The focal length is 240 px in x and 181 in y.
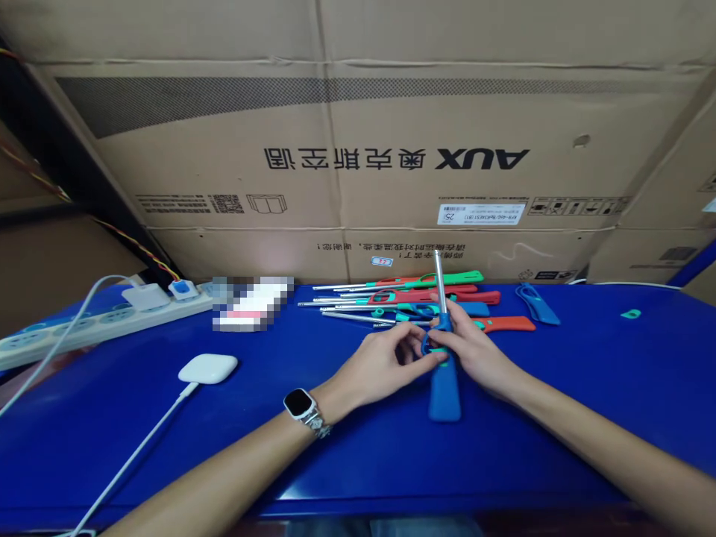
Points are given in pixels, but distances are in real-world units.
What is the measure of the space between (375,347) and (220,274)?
1.412 feet

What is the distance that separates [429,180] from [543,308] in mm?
357

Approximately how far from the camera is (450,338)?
253 mm

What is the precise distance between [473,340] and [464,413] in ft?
0.372

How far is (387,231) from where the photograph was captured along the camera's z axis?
1.434 feet

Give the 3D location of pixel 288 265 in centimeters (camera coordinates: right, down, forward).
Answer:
(-14.0, -0.8, 51.4)

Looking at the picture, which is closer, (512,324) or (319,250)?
(512,324)

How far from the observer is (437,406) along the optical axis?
25.2 cm

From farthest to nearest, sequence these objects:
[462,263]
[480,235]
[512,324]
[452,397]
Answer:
[462,263] → [480,235] → [512,324] → [452,397]

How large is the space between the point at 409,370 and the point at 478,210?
13.52 inches

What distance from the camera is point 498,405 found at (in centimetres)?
25.5

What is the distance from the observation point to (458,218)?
0.400 meters

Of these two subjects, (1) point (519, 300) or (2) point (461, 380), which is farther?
(1) point (519, 300)

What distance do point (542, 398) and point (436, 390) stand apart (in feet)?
0.334

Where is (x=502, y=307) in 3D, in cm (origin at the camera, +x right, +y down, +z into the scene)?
(27.7, 9.8, 42.8)

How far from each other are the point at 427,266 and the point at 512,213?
198mm

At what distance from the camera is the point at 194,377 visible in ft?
1.068

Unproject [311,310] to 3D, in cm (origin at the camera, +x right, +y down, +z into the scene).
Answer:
(-8.1, 9.8, 44.2)

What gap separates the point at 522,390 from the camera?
0.203 m

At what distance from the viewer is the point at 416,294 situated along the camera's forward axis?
42.7 centimetres

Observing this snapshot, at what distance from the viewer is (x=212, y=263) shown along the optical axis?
53.0 centimetres

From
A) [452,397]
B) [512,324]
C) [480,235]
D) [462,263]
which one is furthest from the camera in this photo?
[462,263]
